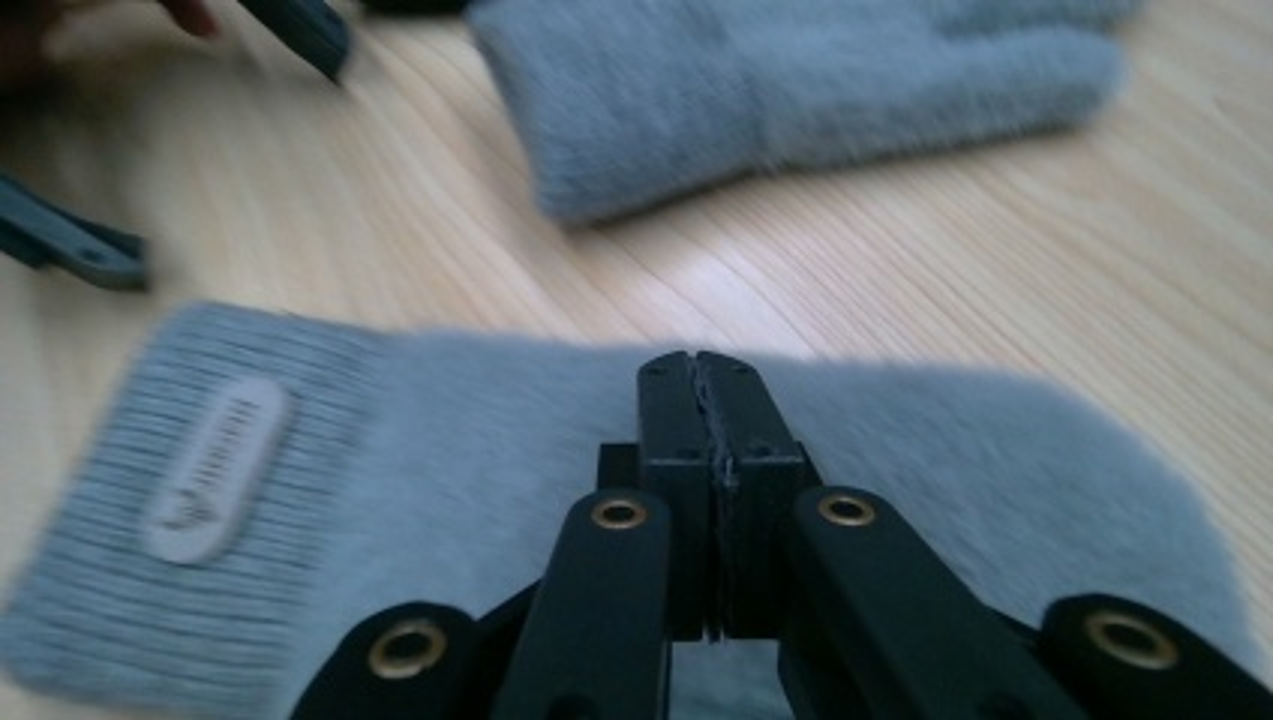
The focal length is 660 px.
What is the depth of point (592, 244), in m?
0.186
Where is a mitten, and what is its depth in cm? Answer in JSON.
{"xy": [421, 436], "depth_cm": 15.4}
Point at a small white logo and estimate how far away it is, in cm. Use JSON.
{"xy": [196, 514], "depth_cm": 14.3}
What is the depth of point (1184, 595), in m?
0.114
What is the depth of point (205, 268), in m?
0.190
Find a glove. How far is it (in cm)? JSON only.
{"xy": [671, 94], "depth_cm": 16.6}
